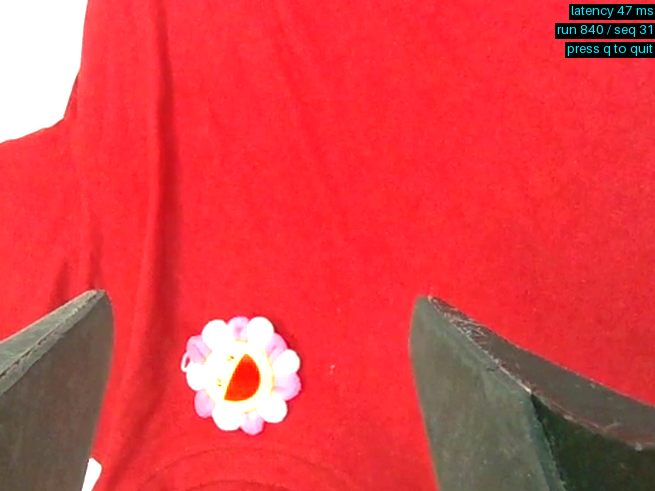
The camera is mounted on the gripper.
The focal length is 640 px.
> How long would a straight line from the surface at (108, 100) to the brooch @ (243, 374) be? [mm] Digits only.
212
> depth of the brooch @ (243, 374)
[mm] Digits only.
370
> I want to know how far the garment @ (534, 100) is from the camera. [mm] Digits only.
360
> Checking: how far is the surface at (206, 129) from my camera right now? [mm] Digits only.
408
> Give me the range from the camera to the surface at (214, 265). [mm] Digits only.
394
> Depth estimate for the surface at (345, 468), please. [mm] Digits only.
360
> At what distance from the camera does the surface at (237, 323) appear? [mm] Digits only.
376
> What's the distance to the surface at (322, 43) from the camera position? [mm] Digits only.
396
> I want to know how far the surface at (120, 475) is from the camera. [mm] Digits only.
388
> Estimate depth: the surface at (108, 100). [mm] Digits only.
427
